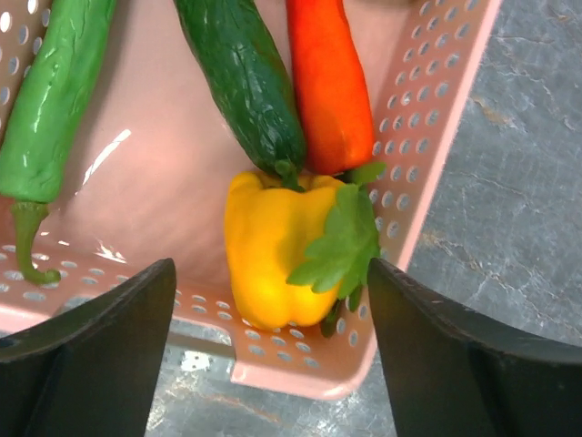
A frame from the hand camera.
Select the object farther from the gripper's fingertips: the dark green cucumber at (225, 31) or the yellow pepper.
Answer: dark green cucumber
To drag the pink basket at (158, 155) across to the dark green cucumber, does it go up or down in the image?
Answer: up
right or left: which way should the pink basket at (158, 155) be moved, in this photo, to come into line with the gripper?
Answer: right
